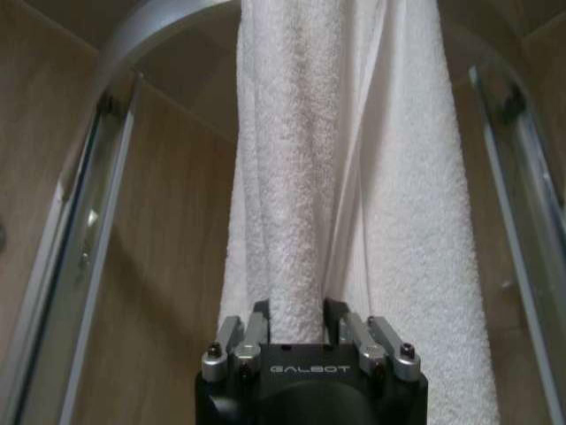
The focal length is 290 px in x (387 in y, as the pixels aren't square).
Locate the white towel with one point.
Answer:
(354,177)

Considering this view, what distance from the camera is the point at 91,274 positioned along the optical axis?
369 mm

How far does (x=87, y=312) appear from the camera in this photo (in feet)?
1.162

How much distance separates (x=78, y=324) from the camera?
1.158 ft

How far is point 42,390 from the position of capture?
1.063 feet

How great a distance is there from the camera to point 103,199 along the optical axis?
40.4 cm

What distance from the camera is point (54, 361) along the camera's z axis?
33.7 centimetres
